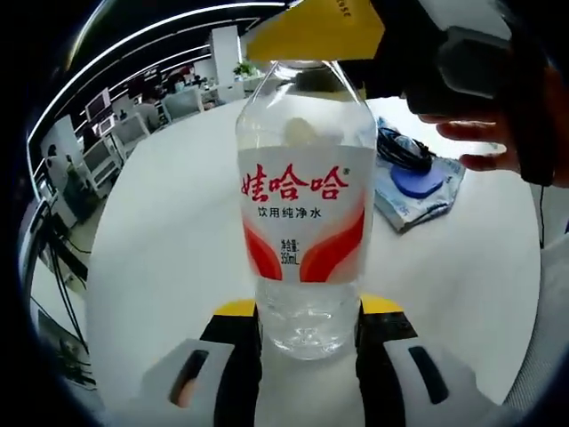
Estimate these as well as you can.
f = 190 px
Point (384,279): how much farther than point (259,253)? Use inches. Roughly is fine.
=> 3
Can you see whether point (236,204) or point (186,244) is farther from the camera?
=> point (236,204)
How far away from the viewer does the blue mouse at (418,181) sit? Use inches. Roughly is fine.
=> 9
Tell me how far it is between the plastic bag at (418,204) and the blue mouse at (418,181). Use inches. Roughly is fine.
=> 2
Checking: how far is the plastic bag at (418,204) from my camera right now? Use inches. Roughly is fine.
=> 8
What distance is point (388,185) from the camera at? Use inches. Roughly is fine.
=> 9
